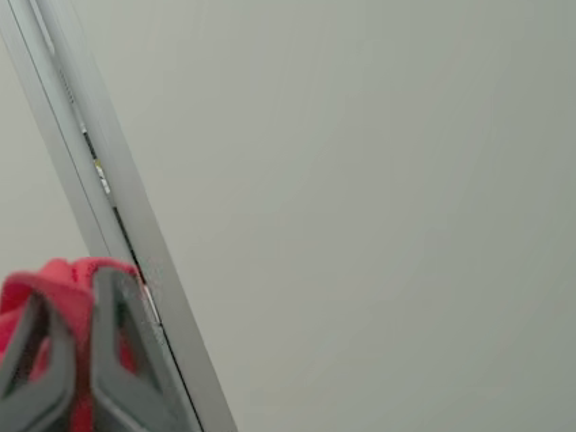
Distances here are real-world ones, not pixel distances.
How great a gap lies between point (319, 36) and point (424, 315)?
0.251 metres

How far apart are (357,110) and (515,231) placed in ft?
0.513

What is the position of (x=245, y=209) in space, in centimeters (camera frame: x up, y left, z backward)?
(0.6, 3.8, -61.3)

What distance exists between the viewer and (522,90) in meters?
0.606

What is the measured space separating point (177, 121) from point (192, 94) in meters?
0.027

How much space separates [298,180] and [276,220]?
40mm

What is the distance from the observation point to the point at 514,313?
2.022 feet

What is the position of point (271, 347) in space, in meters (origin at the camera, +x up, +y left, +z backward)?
(-0.118, 0.016, -0.622)

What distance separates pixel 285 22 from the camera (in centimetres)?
60.1

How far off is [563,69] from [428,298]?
20.4cm

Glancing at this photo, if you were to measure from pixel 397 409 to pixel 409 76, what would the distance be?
281 mm

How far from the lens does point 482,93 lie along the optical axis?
607mm

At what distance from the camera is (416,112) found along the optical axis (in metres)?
0.608

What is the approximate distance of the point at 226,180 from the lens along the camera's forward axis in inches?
24.02

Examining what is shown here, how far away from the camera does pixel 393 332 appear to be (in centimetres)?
61.9

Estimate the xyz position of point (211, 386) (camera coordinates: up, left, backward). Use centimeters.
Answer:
(-15.7, 6.9, -62.4)

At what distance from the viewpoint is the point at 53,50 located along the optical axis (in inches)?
23.35

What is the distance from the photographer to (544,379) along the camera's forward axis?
619 millimetres
